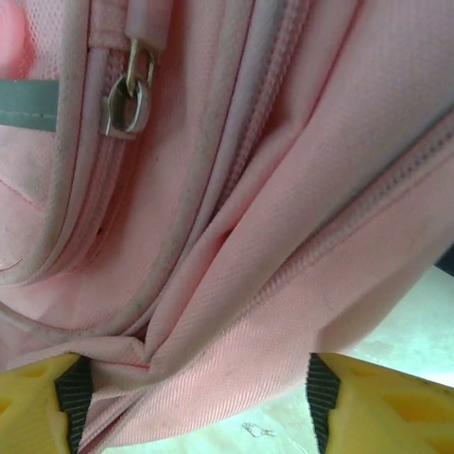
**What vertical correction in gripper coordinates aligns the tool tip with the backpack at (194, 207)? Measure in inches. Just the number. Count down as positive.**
-1.6

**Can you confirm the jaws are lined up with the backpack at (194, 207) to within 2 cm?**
No.

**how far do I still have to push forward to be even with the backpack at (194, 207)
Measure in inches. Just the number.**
0.5

